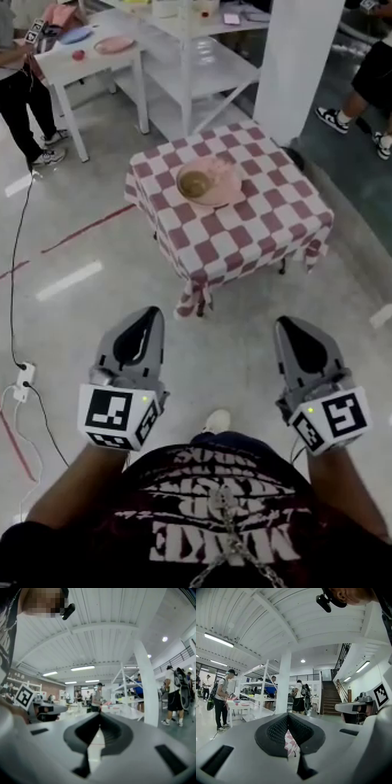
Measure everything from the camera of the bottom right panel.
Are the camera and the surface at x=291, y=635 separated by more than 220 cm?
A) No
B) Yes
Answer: A
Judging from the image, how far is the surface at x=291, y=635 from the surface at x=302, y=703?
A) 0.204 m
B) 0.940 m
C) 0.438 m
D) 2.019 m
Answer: D
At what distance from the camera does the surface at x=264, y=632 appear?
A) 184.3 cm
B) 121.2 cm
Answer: B
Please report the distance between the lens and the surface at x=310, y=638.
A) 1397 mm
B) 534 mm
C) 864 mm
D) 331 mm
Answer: A
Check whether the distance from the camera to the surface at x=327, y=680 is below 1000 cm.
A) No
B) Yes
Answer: B
